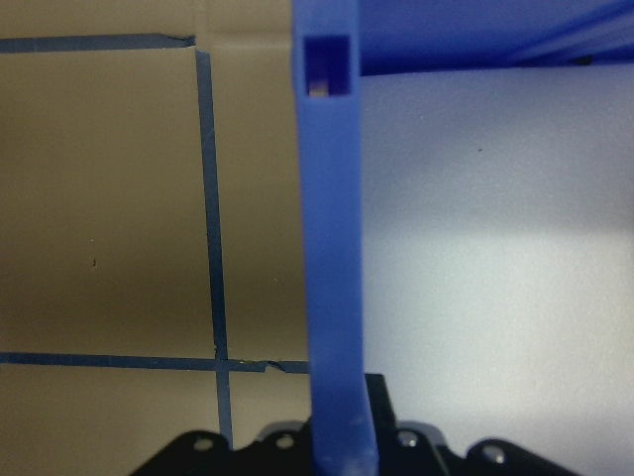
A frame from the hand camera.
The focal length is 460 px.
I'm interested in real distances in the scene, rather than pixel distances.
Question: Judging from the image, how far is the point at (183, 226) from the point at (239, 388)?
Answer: 13.4 cm.

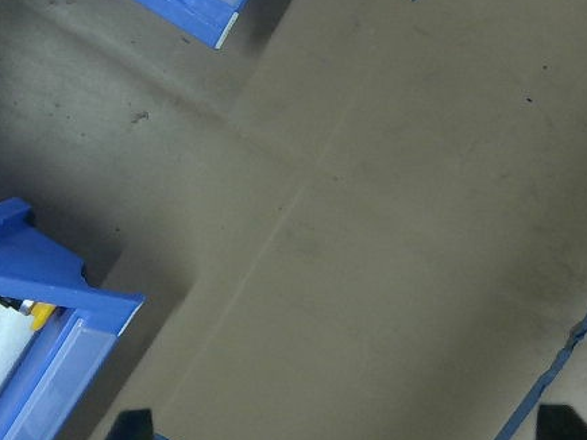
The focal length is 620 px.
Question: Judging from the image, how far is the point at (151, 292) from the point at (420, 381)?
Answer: 21.1 cm.

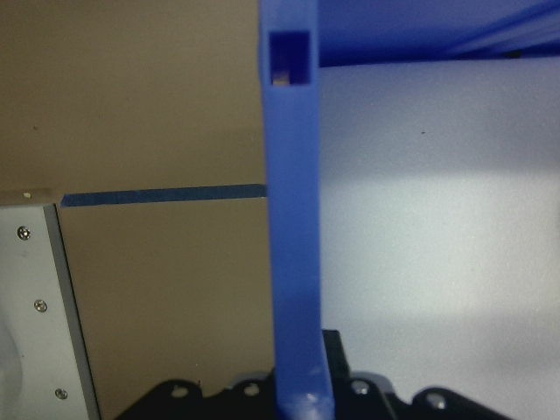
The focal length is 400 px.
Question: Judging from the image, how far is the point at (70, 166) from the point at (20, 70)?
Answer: 7.6 cm.

